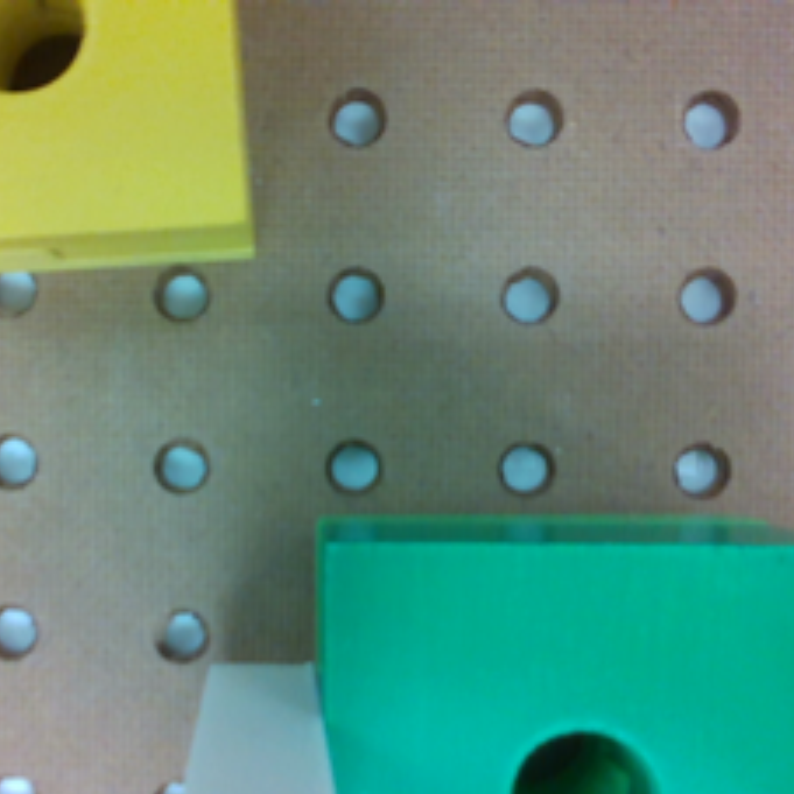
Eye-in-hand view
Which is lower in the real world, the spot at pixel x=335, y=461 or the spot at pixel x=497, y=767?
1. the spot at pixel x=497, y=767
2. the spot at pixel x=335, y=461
2
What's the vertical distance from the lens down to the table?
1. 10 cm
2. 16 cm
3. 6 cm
2
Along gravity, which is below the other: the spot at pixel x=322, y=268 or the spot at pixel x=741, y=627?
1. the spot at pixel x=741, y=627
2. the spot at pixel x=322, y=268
2
